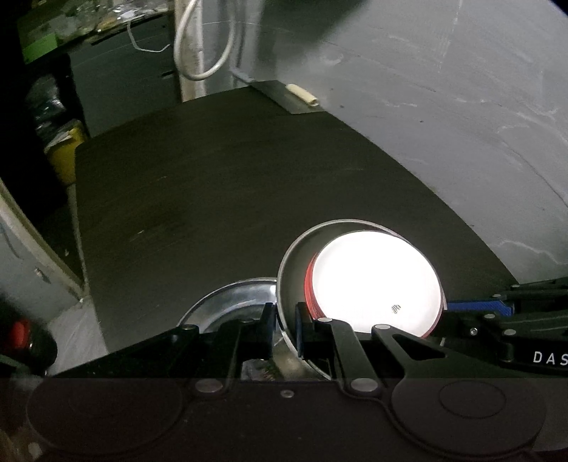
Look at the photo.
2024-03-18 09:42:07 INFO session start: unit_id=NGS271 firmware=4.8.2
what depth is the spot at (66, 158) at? ~1116mm.
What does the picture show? A black gripper over a dark table holds a metal bowl with a white, red-edged round item in it, with another metal dish below and a broad-bladed tool with a pale handle by the grey wall.
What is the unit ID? NGS271
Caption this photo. Gripper with metal bowl over dark table
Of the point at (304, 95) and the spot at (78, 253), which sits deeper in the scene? The spot at (78, 253).
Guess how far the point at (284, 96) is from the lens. ~503mm.
